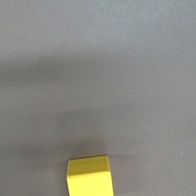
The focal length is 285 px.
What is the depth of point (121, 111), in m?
0.342
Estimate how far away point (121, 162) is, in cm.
36.3
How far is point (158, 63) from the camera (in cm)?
32.3
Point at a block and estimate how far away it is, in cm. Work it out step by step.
Location: (89, 184)
Edge pixels: (68, 187), (112, 182)
Apparent size = sqrt((112 - 68)**2 + (187 - 182)**2) = 44 px
True size ~ 5.0 cm
Distance = focal length * true size / apparent size = 285 * 5.0 / 44 = 32.4 cm
